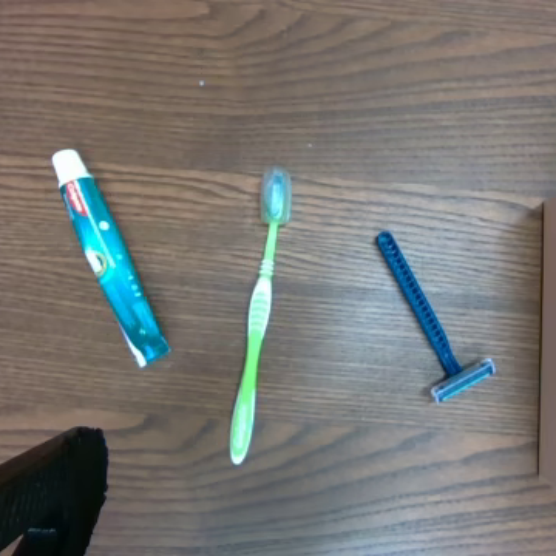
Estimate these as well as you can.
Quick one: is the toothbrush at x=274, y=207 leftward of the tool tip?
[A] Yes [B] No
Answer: [A] Yes
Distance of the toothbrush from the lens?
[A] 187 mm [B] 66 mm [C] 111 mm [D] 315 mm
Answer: [D] 315 mm
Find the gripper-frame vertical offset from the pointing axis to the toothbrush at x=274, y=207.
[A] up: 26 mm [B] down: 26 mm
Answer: [B] down: 26 mm
